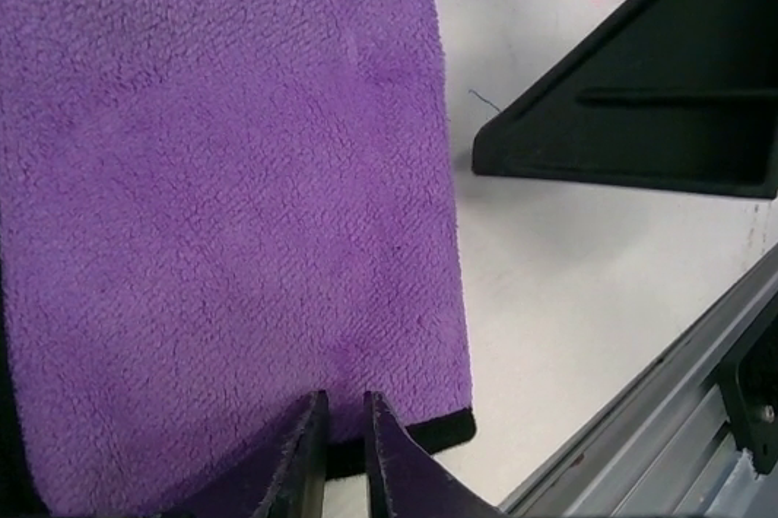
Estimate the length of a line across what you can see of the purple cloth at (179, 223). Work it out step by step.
Physical size ≈ 11.3 cm
Edges: (0, 239), (453, 200)
Apparent size = √((453 − 0)² + (239 − 200)²) = 455 px
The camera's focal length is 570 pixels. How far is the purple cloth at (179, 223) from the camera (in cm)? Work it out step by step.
Distance from the camera = focal length × physical size / apparent size = 570 × 11.3 / 455 = 14.2 cm
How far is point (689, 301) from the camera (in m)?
0.302
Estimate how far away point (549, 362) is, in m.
0.224
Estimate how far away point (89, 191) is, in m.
0.117
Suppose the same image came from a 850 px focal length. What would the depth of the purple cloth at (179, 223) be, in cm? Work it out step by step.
Distance from the camera = focal length × physical size / apparent size = 850 × 11.3 / 455 = 21.1 cm
